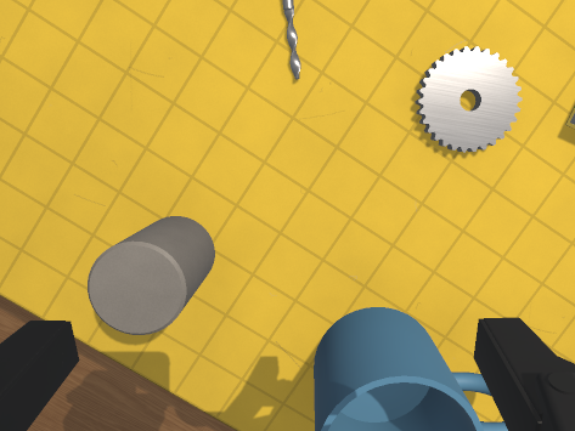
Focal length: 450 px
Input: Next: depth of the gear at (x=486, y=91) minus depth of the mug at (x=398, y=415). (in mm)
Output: -42
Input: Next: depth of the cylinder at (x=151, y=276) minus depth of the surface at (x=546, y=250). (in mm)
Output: -54
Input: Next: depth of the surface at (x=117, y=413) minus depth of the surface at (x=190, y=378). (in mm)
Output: 870
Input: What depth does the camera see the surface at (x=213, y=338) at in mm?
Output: 279
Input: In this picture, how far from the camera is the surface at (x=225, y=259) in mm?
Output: 270
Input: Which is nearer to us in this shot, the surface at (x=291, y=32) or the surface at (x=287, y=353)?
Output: surface at (x=291, y=32)
